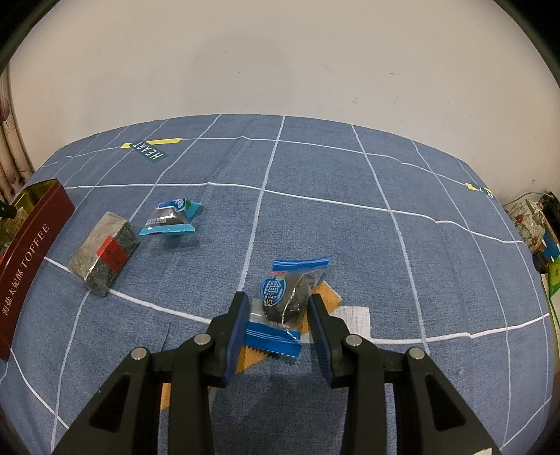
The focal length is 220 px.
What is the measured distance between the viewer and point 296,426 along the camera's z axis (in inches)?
3.15

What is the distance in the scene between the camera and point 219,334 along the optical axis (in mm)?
79

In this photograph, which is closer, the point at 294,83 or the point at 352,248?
the point at 352,248

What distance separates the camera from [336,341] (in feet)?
0.25

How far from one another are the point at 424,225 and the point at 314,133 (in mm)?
216

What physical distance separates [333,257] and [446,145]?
42.3cm

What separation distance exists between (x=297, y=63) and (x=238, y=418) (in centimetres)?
44.8

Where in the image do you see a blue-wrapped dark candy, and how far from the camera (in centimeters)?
(285, 298), 10.7 centimeters

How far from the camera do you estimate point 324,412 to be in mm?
85

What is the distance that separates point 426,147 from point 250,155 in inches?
13.87

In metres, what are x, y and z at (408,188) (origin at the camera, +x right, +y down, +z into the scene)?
(0.159, -0.064, 0.218)

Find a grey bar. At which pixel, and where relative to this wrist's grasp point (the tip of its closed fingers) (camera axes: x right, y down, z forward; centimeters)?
(102, 256), offset (-12.4, -2.6, -1.4)

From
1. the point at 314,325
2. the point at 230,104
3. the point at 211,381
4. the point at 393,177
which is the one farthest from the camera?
the point at 230,104

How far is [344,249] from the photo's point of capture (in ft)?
0.51

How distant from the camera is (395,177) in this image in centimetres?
23.2

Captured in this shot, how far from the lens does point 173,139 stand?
0.959ft

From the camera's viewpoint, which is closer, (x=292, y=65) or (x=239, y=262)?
(x=239, y=262)

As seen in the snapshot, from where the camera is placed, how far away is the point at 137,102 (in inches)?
13.34

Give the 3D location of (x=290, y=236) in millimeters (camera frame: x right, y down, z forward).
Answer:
(11, -4, 163)
